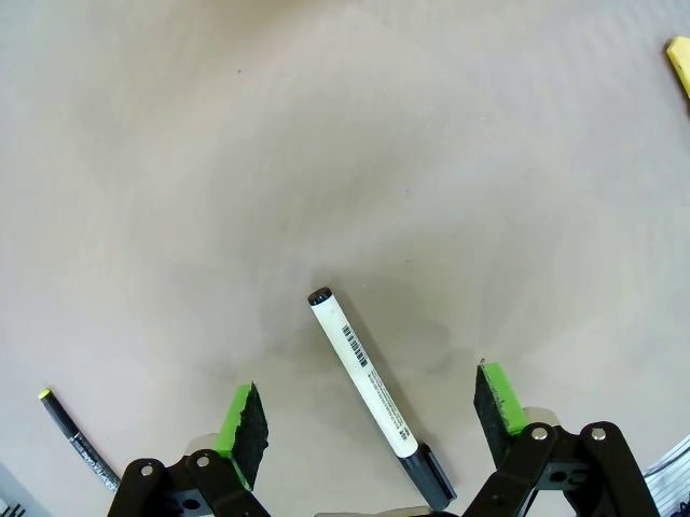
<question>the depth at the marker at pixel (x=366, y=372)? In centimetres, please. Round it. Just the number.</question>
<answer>16</answer>
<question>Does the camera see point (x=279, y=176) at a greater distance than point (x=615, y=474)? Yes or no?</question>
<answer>Yes</answer>
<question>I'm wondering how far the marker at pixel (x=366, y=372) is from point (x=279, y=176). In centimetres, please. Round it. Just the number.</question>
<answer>9</answer>
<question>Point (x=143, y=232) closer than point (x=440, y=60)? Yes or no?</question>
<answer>No</answer>
